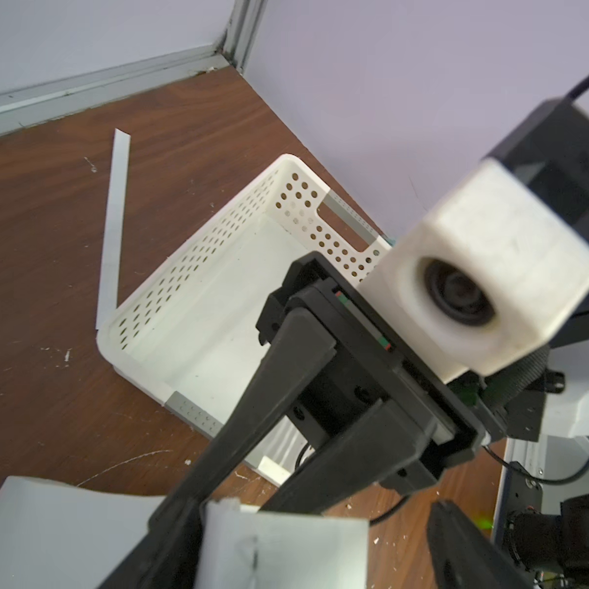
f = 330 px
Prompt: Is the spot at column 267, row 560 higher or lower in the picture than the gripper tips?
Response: lower

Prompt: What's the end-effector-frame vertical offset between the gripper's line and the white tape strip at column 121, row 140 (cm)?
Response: up: 8.1 cm

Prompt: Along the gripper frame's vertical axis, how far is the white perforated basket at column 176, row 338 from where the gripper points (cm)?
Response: down: 8.3 cm

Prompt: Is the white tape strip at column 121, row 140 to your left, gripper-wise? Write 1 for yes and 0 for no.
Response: 1

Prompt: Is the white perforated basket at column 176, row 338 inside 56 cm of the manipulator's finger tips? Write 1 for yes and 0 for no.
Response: 1

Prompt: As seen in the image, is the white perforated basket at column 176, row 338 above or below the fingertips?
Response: above

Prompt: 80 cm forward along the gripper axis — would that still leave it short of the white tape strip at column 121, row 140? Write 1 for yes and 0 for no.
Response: 0

